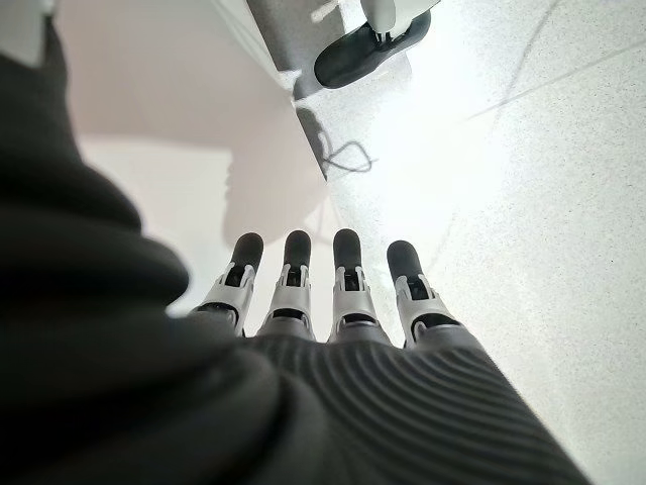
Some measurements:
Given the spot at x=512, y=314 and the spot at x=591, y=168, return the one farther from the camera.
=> the spot at x=512, y=314
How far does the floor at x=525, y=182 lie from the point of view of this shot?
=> 0.482 meters
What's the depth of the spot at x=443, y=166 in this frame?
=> 0.505 meters
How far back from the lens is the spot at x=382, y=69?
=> 0.490 meters
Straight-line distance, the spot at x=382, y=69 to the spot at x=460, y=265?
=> 0.362 meters
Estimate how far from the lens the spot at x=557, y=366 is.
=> 0.543 meters
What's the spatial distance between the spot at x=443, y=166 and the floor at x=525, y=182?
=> 0.127 meters
